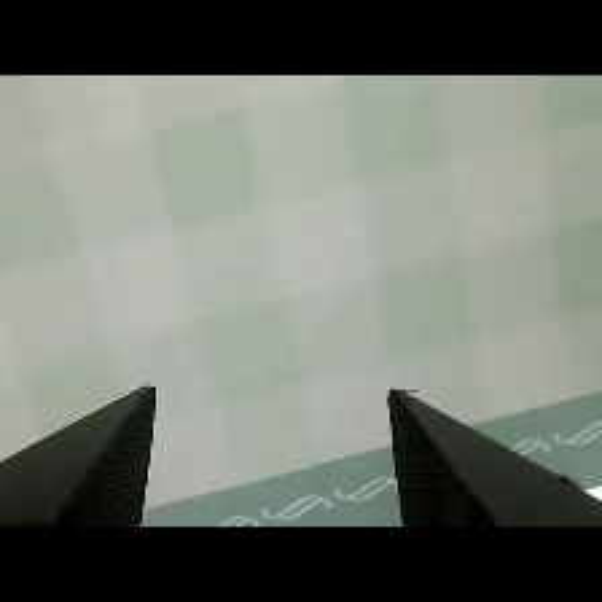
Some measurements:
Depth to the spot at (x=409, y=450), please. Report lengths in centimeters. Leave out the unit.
10.6
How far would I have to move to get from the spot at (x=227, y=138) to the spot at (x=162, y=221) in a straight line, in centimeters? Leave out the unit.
4.2
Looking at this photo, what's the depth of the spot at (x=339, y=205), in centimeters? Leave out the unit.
26.0
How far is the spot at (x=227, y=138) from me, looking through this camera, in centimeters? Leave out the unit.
25.1
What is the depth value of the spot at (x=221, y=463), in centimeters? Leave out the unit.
28.7
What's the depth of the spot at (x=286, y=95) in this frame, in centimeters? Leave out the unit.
24.7
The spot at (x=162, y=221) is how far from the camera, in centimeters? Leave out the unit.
25.8
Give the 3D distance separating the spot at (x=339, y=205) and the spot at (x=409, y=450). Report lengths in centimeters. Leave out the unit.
16.7
